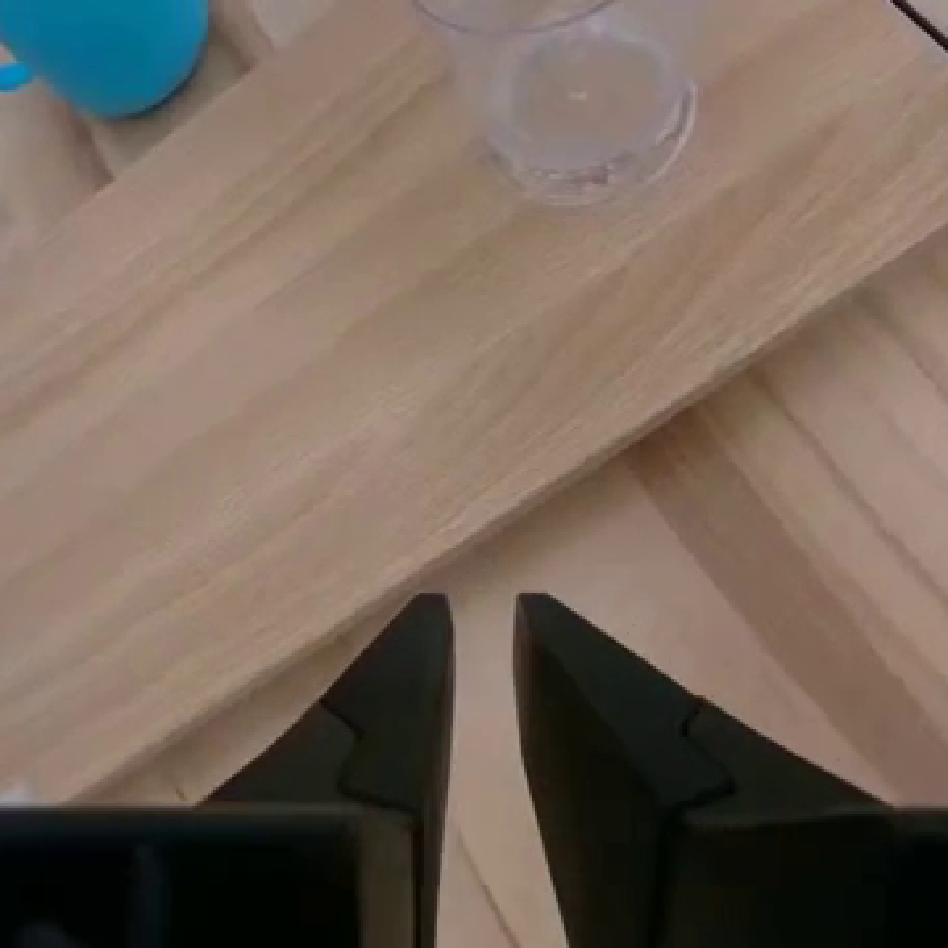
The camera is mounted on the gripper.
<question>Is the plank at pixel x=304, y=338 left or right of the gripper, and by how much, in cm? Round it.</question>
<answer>left 5 centimetres</answer>
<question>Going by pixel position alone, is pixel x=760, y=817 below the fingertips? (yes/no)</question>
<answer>yes</answer>
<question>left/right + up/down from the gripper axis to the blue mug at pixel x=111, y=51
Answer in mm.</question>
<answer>left 135 millimetres; up 98 millimetres</answer>
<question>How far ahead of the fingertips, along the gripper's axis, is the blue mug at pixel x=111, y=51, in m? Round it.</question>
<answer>0.29 metres</answer>
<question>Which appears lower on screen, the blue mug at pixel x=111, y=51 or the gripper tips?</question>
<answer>the gripper tips</answer>
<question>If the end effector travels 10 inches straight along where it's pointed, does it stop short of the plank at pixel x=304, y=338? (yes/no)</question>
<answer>no</answer>
